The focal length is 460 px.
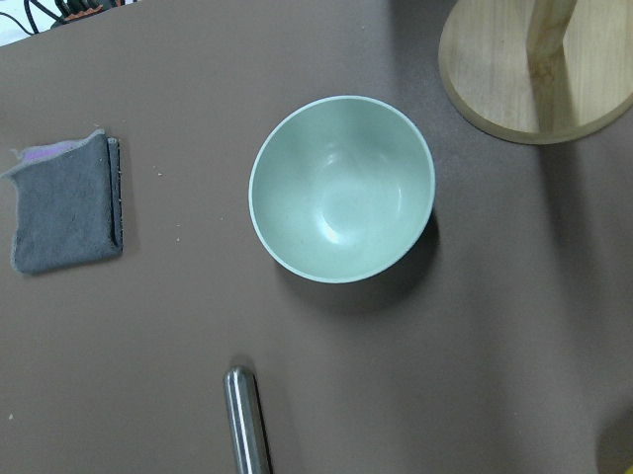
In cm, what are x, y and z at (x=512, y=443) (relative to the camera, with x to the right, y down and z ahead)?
(13.4, 14.4, 31.4)

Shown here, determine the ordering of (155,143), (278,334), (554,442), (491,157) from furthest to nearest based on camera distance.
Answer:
(155,143)
(278,334)
(491,157)
(554,442)

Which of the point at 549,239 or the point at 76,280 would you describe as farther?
the point at 76,280

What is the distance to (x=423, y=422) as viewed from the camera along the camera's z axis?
333 millimetres

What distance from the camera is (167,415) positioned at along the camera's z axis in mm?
395

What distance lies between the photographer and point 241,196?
1.326 ft

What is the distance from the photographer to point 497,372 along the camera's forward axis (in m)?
0.323

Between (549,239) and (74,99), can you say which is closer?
(549,239)

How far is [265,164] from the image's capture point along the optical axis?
13.55 inches

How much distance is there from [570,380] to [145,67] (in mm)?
459

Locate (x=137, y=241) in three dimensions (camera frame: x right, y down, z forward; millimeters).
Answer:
(-169, 6, 430)

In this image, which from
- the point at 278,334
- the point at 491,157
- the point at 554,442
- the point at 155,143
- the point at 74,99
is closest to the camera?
the point at 554,442

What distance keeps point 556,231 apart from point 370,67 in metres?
0.196

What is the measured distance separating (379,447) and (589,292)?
18.6 centimetres

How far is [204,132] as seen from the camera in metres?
0.425

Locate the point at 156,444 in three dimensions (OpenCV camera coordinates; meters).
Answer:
(-0.139, 0.181, 0.394)

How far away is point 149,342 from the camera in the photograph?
16.17 inches

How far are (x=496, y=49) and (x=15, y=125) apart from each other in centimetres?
49.1

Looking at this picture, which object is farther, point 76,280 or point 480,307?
point 76,280

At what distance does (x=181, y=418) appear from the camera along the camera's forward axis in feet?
1.282

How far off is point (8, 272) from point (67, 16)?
1.147 ft

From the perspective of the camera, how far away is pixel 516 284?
1.075ft

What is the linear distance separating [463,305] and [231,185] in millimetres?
220
